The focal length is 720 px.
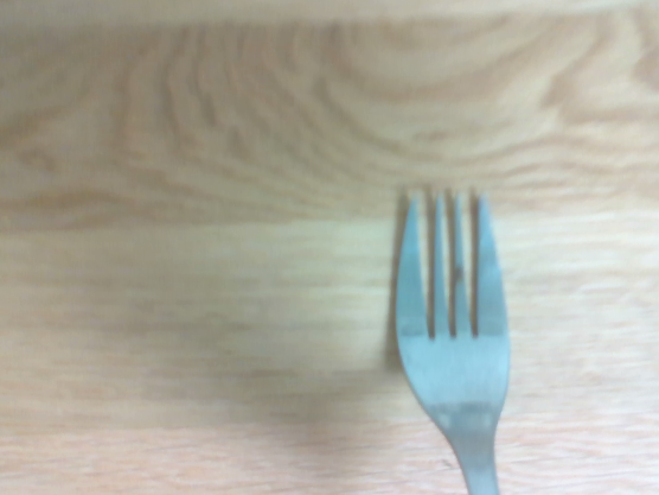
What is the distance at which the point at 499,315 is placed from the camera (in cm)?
18.3

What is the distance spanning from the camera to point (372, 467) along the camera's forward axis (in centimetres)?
18.2

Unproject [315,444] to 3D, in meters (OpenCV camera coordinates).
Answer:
(-0.003, 0.050, 0.182)

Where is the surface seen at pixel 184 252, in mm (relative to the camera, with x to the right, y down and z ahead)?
(-37, 1, 184)

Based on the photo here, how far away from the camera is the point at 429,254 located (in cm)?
18.4

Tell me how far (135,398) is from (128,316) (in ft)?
0.068

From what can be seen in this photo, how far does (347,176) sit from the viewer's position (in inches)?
7.26

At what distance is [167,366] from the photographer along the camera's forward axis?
0.600ft

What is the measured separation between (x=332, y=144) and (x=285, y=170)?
0.046ft

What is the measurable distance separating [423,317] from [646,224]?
0.062 meters

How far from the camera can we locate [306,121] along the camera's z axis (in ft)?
0.606

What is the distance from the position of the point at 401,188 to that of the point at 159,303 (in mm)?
68

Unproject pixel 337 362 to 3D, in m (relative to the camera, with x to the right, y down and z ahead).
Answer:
(0.002, 0.029, 0.183)

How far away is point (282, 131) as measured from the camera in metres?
0.185

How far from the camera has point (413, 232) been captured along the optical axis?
184 millimetres

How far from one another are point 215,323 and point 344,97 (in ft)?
0.218

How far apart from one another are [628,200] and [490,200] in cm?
3.5

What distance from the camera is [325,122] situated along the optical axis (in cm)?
18.5
